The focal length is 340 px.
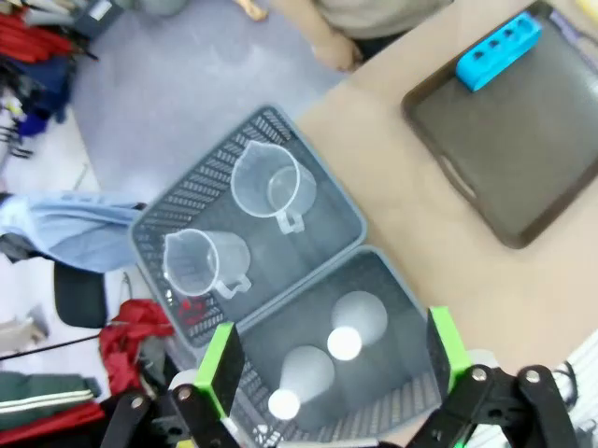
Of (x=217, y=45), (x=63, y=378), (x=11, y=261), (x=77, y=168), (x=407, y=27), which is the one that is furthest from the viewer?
(x=77, y=168)

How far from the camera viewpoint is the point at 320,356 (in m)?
0.503

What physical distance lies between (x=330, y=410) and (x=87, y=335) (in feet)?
6.535

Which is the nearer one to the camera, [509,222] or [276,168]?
[509,222]

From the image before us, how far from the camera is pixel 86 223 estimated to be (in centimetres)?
119.3

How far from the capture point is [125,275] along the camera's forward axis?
5.807ft

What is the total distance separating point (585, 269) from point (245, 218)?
0.573m

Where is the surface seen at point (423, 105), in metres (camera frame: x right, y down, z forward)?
(0.189, -0.193, 0.483)

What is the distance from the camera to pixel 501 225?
44.4 cm

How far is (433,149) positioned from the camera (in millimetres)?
456

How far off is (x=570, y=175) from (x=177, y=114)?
1792mm

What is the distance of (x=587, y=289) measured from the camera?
0.402 m

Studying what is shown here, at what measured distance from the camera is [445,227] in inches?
18.78

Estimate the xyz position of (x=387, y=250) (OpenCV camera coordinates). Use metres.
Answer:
(0.128, 0.032, 0.502)

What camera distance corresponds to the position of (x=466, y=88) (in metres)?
0.462

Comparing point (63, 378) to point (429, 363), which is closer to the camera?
point (429, 363)

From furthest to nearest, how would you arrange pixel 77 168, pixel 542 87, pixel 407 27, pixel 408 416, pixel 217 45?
pixel 77 168
pixel 217 45
pixel 407 27
pixel 542 87
pixel 408 416

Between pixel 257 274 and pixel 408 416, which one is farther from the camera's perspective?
pixel 257 274

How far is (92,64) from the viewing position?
78.28 inches

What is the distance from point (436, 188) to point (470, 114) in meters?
0.131

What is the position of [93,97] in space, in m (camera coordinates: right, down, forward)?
(-1.470, -0.932, 1.951)

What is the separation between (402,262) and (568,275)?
0.281 meters

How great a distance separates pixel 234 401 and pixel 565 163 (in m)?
0.627
